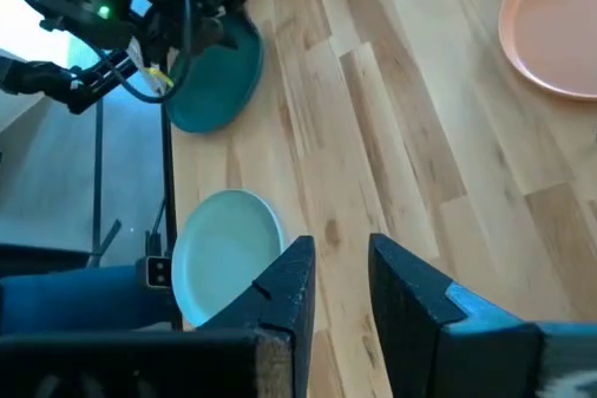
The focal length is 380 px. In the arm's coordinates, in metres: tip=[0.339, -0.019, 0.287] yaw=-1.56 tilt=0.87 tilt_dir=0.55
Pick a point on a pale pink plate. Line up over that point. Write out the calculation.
Pale pink plate: pixel (559, 10)
Going straight down, the gripper lands at: (490, 302)
Gap right in the picture ≈ 0.109 m
Gap up in the picture ≈ 0.274 m
Picture right, in the arm's axes = (cos(yaw), sin(yaw)) = (cos(-1.56), sin(-1.56)) = (0.011, -1.000)
Picture up, in the arm's axes = (-sin(yaw), cos(yaw)) = (1.000, 0.011)
Move = gap right × picture right + gap up × picture up = 0.109 × (0.011, -1.000) + 0.274 × (1.000, 0.011) = (0.275, -0.106) m
Goal = tip + move = (0.339, -0.019) + (0.275, -0.106) = (0.614, -0.125) m
Length of the move = √(0.275² + (-0.106)²) = 0.295 m
Lined up before moving (within 0.02 m)? 0.295 ≥ 0.02, so no
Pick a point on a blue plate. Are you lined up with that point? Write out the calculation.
Blue plate: pixel (229, 245)
Going straight down, the gripper lands at: (490, 302)
Gap right in the picture ≈ -0.311 m
Gap up in the picture ≈ 0.084 m
Picture right, in the arm's axes = (cos(yaw), sin(yaw)) = (cos(-1.56), sin(-1.56)) = (0.011, -1.000)
Picture up, in the arm's axes = (-sin(yaw), cos(yaw)) = (1.000, 0.011)
Move = gap right × picture right + gap up × picture up = -0.311 × (0.011, -1.000) + 0.084 × (1.000, 0.011) = (0.081, 0.312) m
Goal = tip + move = (0.339, -0.019) + (0.081, 0.312) = (0.420, 0.293) m
Length of the move = √(0.081² + 0.312²) = 0.322 m
Lined up (within 0.02 m)? 0.322 ≥ 0.02, so no
